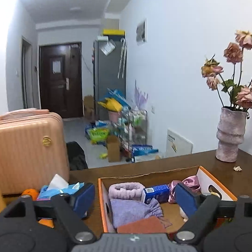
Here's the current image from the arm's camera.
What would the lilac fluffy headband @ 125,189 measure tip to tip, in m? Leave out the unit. 0.093
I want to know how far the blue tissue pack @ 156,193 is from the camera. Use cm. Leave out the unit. 44.6
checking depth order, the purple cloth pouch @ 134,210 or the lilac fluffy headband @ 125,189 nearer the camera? purple cloth pouch
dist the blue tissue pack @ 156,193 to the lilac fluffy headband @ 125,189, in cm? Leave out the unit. 8.7
